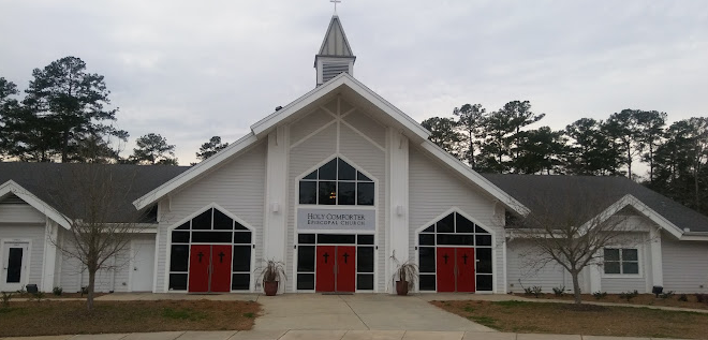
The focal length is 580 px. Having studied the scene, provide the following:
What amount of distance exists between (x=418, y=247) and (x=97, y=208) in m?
11.3

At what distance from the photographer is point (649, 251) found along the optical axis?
73.5 feet

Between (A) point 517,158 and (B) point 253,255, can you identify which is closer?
(B) point 253,255

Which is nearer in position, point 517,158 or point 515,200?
point 515,200

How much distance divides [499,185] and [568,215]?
892 centimetres

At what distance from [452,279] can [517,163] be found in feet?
102

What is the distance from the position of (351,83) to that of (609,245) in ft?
35.1

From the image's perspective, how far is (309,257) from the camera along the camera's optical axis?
20.8 m

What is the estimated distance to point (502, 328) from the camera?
505 inches

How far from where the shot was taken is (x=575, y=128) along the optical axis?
180ft

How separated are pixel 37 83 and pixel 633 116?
52759mm

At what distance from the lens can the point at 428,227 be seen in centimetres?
2152

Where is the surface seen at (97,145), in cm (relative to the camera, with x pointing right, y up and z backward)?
(-752, 72, -1682)

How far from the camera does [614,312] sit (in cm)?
1554

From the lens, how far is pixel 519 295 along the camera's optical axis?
21.4 meters

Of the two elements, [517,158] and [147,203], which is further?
[517,158]

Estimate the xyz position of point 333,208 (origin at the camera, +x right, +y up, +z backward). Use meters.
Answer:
(-0.77, -1.42, -21.12)

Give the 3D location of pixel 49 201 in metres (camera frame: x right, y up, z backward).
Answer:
(-10.70, -1.09, -20.21)

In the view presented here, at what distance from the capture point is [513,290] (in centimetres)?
2240

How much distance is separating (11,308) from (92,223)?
3280 millimetres

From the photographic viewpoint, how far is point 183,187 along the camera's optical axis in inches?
803
